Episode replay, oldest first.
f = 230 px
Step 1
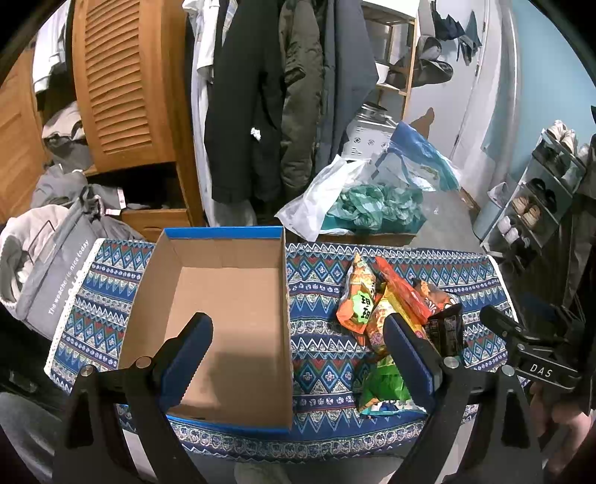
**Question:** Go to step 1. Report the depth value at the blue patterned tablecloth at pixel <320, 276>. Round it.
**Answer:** Approx. 44 centimeters

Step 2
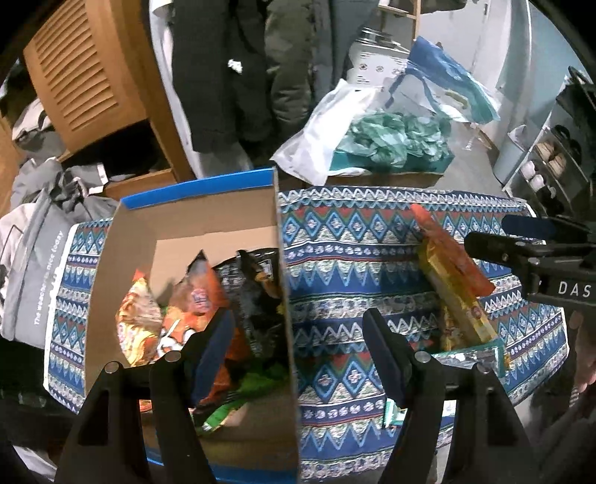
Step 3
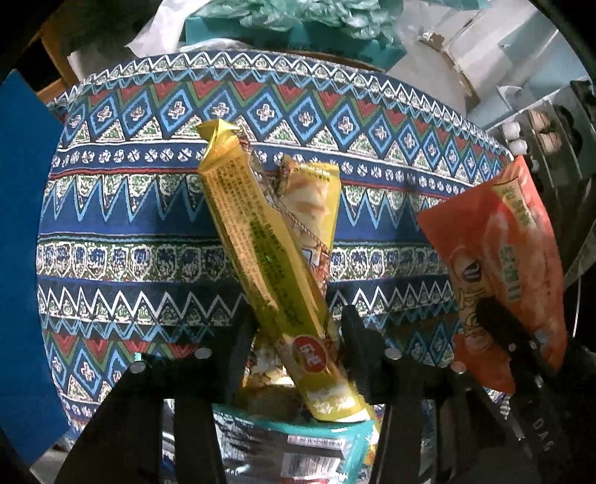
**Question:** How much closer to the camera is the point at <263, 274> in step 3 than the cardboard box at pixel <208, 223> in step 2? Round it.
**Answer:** 22 centimeters

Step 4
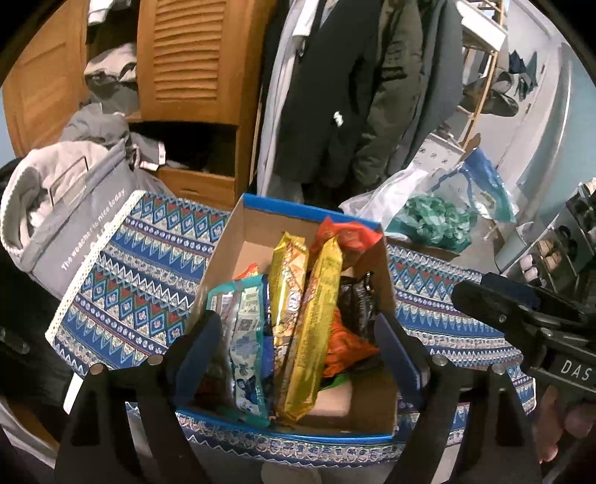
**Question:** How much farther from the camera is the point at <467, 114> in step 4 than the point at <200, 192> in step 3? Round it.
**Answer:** 39 centimeters

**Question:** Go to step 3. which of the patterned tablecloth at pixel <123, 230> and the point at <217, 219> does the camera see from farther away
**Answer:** The patterned tablecloth at pixel <123, 230>

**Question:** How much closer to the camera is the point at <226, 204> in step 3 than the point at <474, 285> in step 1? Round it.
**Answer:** 37 centimeters

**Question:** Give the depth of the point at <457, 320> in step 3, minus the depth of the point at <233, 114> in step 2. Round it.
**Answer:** -24 centimeters

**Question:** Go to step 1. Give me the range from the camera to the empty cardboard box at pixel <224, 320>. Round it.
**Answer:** Approx. 38 centimeters

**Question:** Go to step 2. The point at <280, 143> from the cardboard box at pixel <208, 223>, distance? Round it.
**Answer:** Approx. 30 centimeters

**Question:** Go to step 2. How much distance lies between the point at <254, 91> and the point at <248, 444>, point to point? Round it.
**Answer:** Approx. 61 centimeters

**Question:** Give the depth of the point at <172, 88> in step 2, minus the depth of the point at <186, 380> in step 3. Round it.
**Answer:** 33 centimeters

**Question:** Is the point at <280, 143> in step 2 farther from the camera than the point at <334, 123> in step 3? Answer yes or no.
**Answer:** Yes

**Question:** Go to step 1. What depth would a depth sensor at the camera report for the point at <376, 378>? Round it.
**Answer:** Approx. 26 centimeters

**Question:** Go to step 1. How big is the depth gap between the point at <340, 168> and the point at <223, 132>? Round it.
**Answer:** Approx. 9 centimeters

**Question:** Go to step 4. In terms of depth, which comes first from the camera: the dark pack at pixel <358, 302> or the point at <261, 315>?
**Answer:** The point at <261, 315>

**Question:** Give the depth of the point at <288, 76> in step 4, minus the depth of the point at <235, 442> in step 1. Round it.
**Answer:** 23 centimeters

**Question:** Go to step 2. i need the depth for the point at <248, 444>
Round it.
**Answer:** Approx. 19 centimeters

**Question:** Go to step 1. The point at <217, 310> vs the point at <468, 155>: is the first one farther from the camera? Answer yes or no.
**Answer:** No

